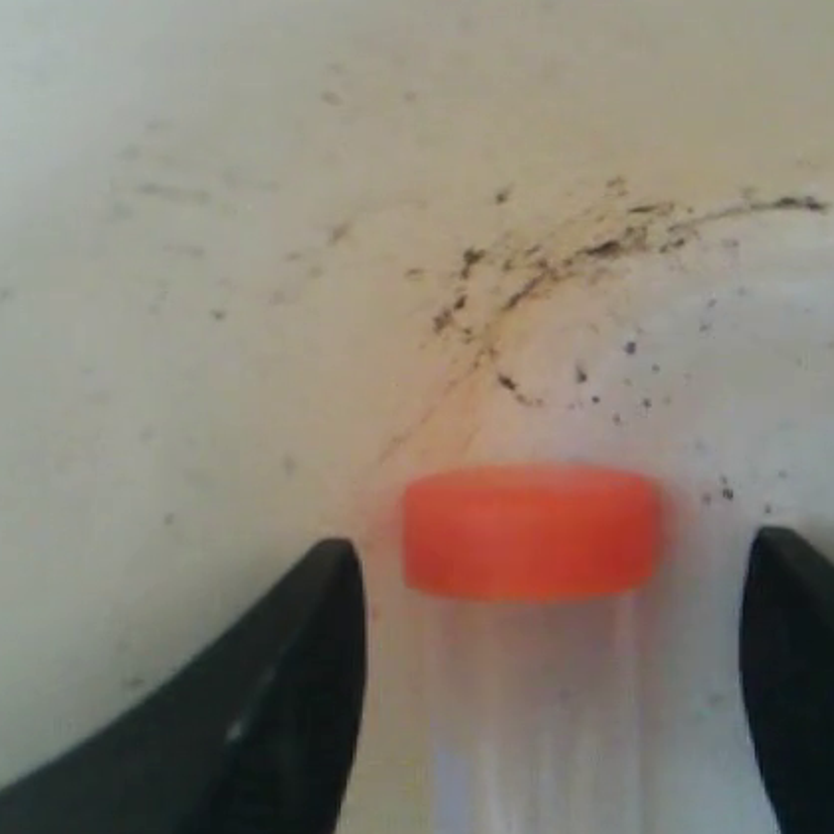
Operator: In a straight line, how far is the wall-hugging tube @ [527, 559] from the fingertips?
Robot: 13 millimeters
